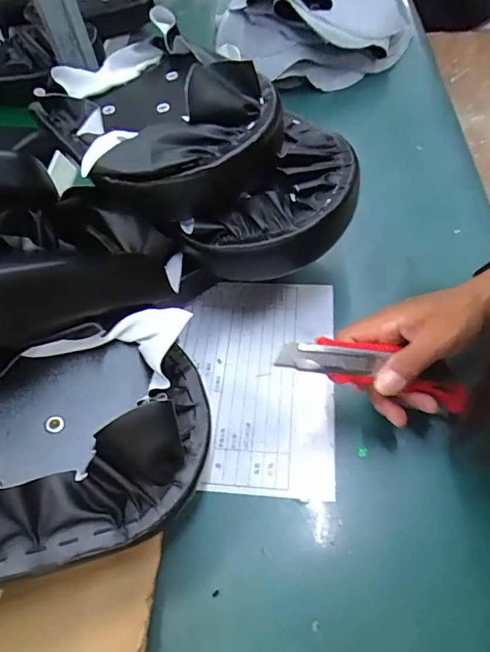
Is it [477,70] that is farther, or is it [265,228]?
[477,70]

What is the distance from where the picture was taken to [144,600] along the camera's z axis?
1.000 feet

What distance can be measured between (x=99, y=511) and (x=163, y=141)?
264mm

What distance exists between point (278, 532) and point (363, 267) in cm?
27.4

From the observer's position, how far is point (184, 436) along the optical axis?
0.32m

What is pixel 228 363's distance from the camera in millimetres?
421

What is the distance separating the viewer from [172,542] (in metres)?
0.33

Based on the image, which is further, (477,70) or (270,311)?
(477,70)

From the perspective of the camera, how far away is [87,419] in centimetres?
31.7

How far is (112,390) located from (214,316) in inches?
5.78

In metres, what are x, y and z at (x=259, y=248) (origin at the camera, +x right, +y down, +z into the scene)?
(0.011, -0.061, 0.363)

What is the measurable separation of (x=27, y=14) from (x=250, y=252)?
791 millimetres

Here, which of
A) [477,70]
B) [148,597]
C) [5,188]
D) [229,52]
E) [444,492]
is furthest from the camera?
[477,70]

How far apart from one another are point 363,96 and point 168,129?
1.459ft

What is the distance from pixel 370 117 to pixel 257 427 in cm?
51.0

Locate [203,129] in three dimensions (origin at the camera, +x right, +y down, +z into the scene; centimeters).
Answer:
(-3.2, -14.8, 34.8)

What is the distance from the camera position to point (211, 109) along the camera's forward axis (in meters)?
0.35

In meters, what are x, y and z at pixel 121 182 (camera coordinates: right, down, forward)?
(-0.095, -0.110, 0.353)

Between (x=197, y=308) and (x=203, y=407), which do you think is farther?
(x=197, y=308)

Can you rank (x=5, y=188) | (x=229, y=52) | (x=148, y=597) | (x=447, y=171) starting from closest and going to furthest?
1. (x=148, y=597)
2. (x=5, y=188)
3. (x=229, y=52)
4. (x=447, y=171)

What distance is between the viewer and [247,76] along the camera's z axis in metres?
0.37

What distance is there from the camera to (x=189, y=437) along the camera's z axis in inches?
12.76

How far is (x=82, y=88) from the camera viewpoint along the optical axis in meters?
0.43
